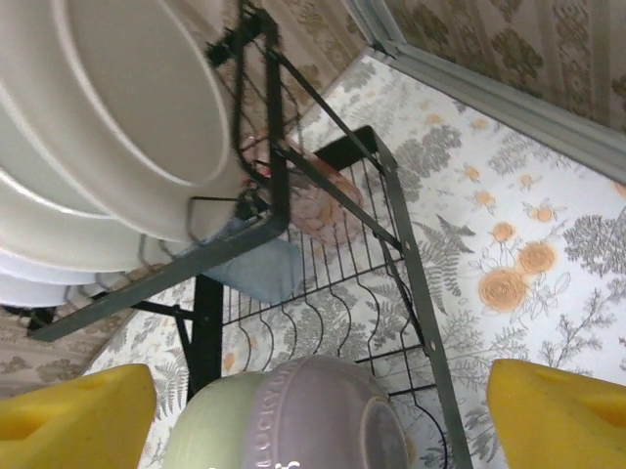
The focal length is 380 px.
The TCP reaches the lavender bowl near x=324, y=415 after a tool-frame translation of 0.5 cm to the right, 13.9 cm down and 10.4 cm forward.
